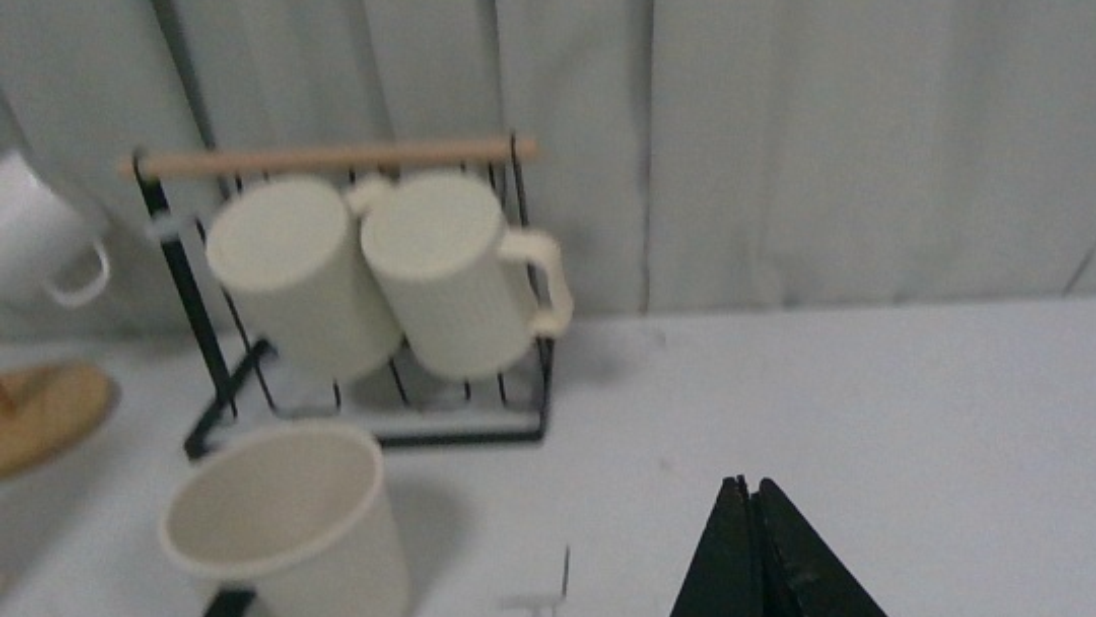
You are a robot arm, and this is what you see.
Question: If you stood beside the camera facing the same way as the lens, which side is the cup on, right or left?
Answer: left

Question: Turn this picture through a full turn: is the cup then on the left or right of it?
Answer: left

